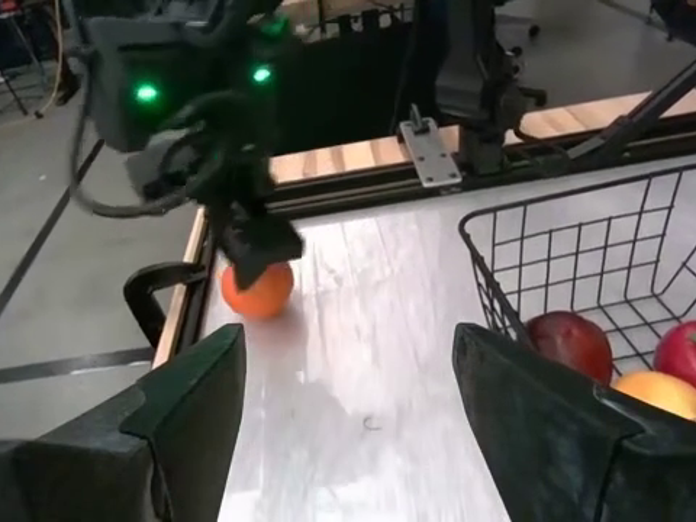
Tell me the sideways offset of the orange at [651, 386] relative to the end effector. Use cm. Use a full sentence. The side-to-side move that centers the gripper on the orange at [651, 386] is 21.7 centimeters to the right.
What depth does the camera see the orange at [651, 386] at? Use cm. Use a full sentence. Relative to the camera, the orange at [651, 386] sits at a depth of 30.6 centimeters.
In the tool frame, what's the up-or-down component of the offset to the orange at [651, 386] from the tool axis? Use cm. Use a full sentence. In the end effector frame, the vertical misalignment between the approach axis and the orange at [651, 386] is 12.4 centimeters down.
